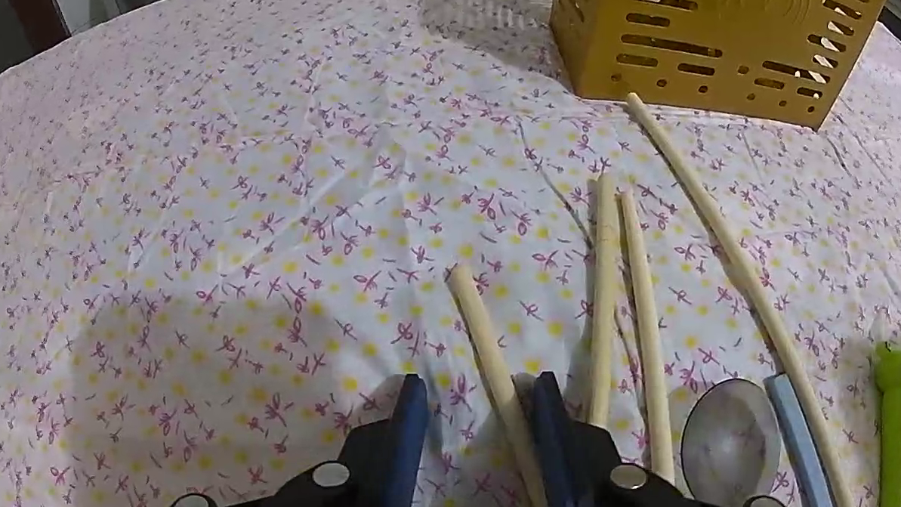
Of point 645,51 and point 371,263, point 645,51 is higher.
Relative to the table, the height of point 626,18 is 0.039 meters.
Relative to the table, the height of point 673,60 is 0.023 meters.
